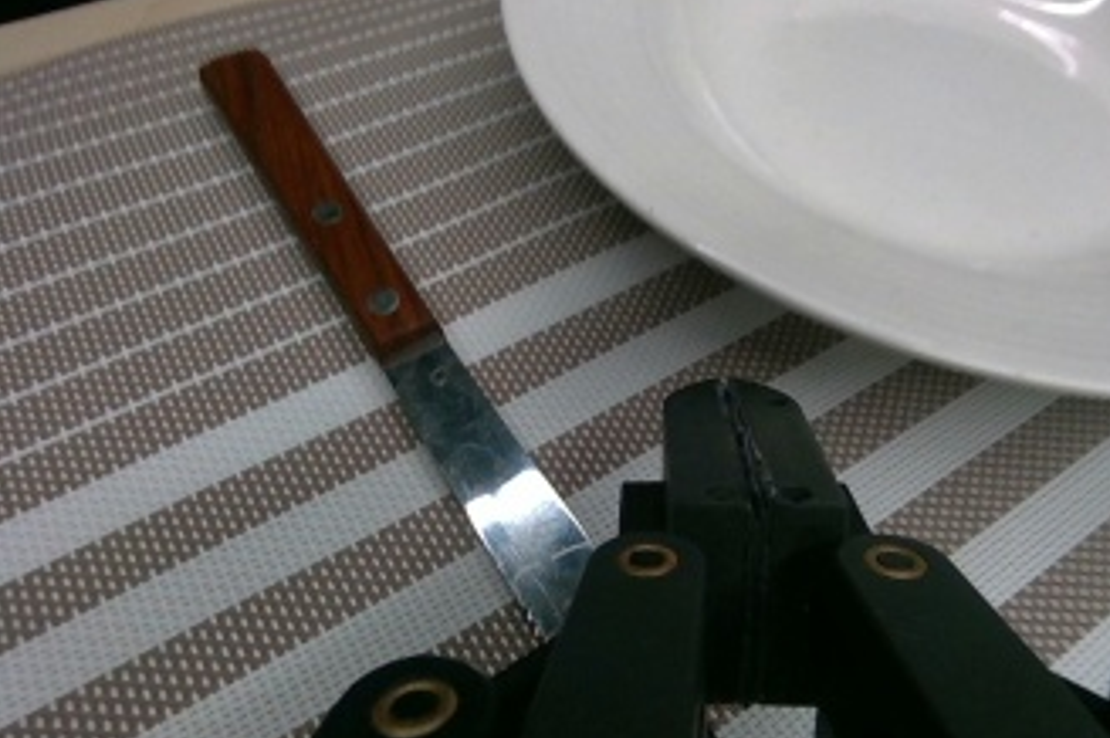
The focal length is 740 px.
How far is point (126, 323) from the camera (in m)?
0.143
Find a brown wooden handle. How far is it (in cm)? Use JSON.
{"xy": [245, 82], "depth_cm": 17.2}
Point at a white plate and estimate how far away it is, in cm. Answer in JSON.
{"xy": [1037, 181], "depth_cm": 17.2}
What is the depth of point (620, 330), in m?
0.149
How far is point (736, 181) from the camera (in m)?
0.137
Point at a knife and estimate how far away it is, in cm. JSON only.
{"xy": [536, 543], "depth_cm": 12.3}
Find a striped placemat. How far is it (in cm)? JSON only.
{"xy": [208, 553], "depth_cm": 12.1}
